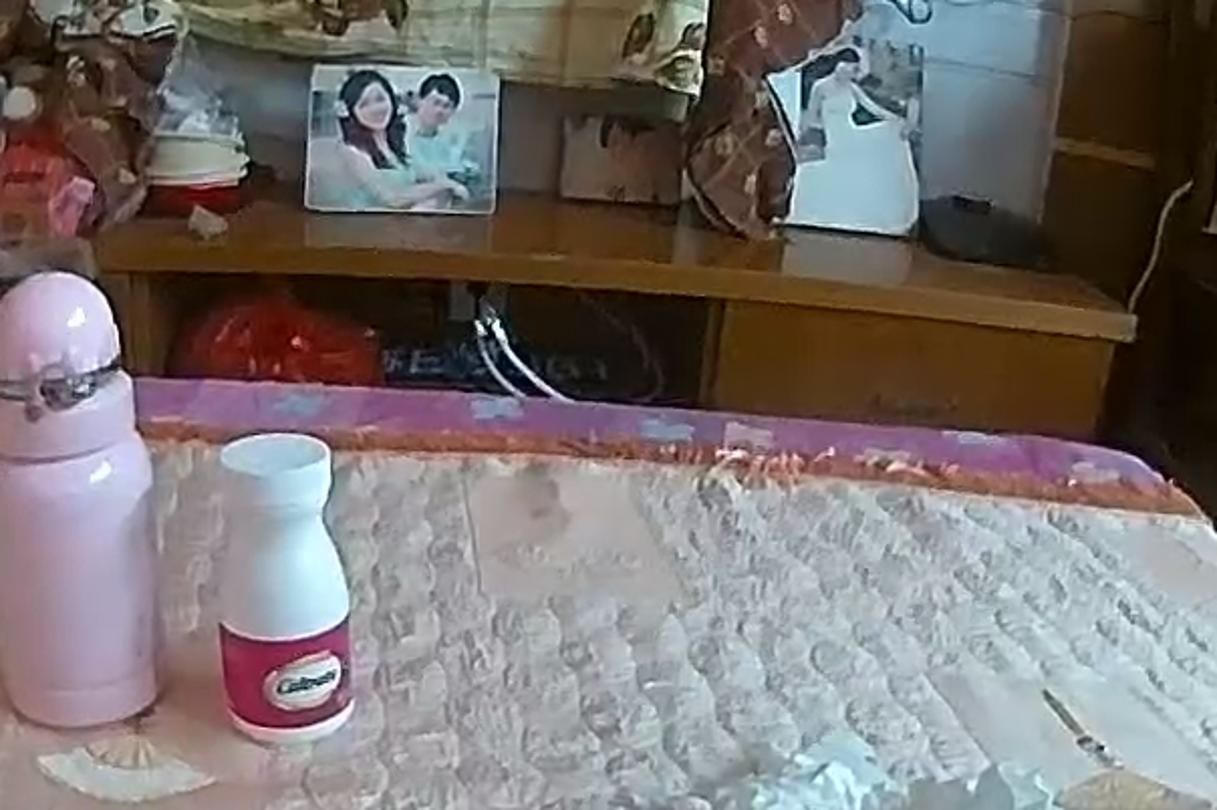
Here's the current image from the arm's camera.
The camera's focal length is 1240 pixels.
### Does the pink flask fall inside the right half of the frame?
no

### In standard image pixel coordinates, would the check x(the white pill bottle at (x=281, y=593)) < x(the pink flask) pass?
no

